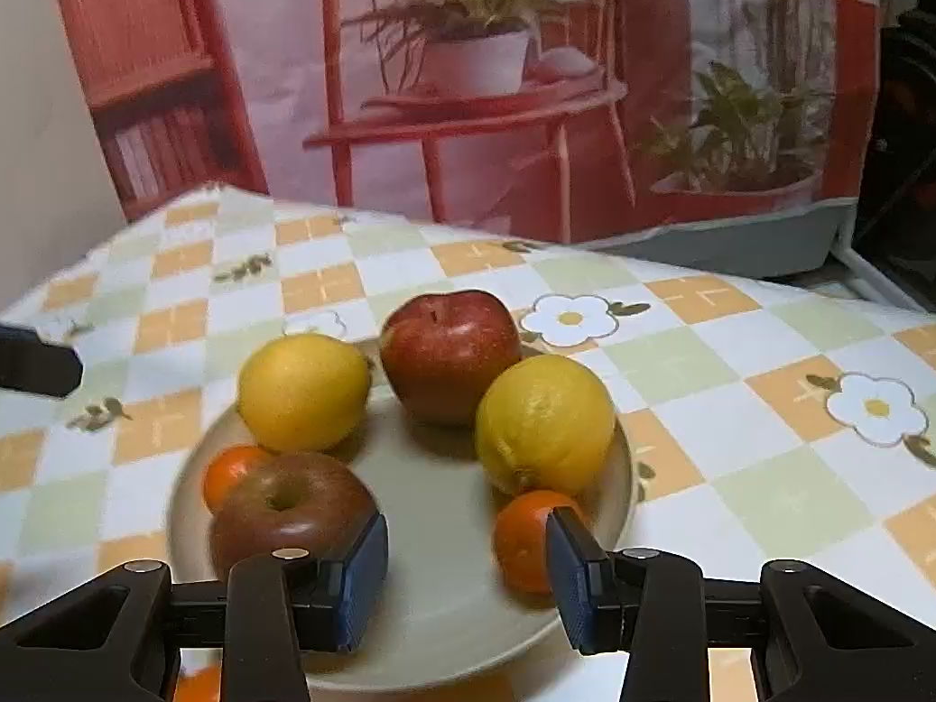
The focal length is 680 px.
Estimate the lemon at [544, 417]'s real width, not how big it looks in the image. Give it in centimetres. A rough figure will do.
5 cm

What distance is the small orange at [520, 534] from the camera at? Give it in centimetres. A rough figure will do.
23 cm

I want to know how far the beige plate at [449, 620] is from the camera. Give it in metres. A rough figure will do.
0.23 m

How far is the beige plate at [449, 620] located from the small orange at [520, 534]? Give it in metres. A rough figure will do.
0.04 m

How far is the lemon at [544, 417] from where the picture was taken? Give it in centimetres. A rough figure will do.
24 cm

